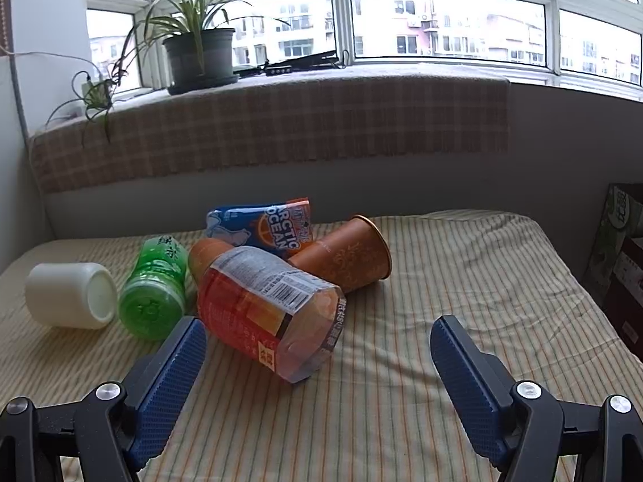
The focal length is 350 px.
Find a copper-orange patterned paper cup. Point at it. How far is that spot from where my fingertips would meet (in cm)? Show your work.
Where the fingertips would meet: pixel (321, 322), depth ~ 12.9 cm
Copper-orange patterned paper cup: pixel (352, 257), depth ~ 31.7 cm
Ahead = object depth - fingertip depth = 31.7 - 12.9 = 18.8 cm
Right of the fingertips ~ 2.9 cm
Down from the fingertips ~ -0.9 cm
Straight-line distance = sqrt(ahead**2 + right**2 + down**2) = sqrt(18.8**2 + 2.9**2 + (-0.9)**2) = 19.0 cm
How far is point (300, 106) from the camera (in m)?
0.517
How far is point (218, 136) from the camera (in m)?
0.539
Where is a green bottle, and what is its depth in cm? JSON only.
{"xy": [153, 295], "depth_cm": 27.8}
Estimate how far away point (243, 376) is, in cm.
26.1
